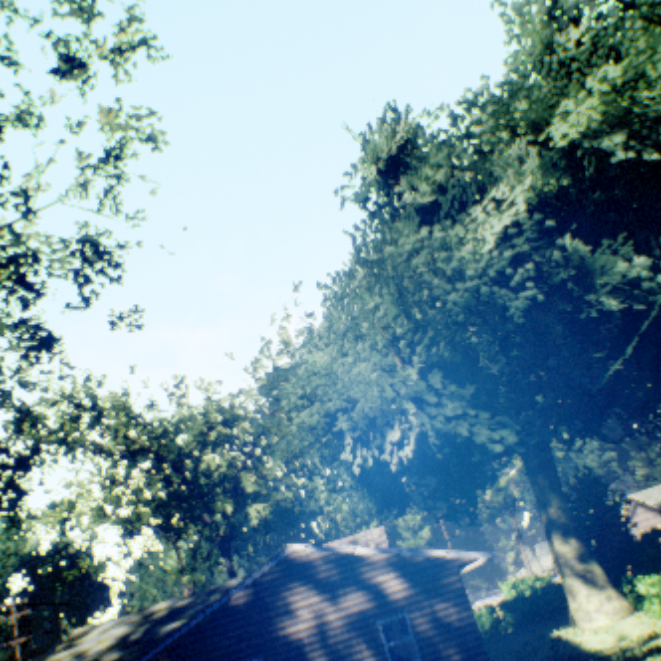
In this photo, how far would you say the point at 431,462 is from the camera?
30.4 meters

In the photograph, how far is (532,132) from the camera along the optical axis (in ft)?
85.8

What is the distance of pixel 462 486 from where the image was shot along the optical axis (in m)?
31.3

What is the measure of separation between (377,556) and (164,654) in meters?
7.86

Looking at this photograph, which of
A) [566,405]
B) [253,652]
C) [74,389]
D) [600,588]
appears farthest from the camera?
[74,389]

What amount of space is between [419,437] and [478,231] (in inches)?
361

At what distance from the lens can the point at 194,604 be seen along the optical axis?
24.6m

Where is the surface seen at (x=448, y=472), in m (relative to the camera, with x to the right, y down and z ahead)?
(5.60, 6.75, 29.20)

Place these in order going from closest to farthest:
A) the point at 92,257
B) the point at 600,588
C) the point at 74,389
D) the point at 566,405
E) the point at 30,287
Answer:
1. the point at 92,257
2. the point at 30,287
3. the point at 566,405
4. the point at 600,588
5. the point at 74,389

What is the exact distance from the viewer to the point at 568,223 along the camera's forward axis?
77.8 feet

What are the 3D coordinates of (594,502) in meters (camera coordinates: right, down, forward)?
(18.49, 12.12, 43.00)

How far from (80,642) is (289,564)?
994 cm

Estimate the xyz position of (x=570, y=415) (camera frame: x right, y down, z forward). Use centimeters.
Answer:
(962, 345, 2494)

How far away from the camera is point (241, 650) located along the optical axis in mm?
20428

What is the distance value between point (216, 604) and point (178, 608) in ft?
16.8

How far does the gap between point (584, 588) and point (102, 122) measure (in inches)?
1036

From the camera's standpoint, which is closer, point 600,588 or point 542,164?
point 542,164

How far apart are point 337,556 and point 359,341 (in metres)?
12.8

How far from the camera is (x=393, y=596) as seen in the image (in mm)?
20491

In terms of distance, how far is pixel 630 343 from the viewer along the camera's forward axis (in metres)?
23.0

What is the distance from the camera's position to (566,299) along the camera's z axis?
74.4ft

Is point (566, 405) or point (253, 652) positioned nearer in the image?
point (253, 652)

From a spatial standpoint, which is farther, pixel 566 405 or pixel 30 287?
pixel 566 405
